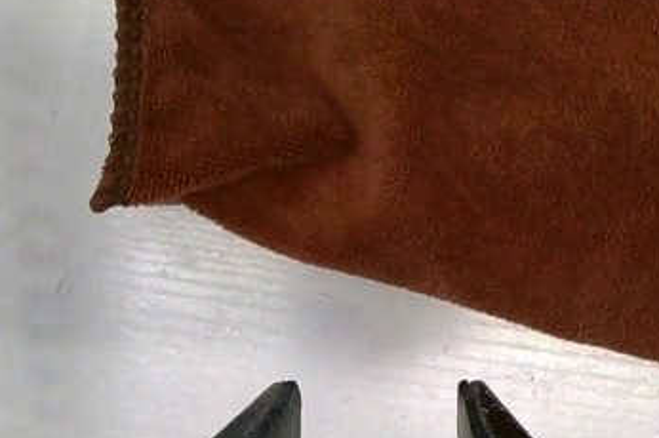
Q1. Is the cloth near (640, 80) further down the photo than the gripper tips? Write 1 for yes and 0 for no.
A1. 0

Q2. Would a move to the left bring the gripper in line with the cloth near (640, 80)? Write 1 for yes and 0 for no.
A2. 0

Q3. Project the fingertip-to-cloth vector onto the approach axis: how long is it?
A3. 2.7 inches

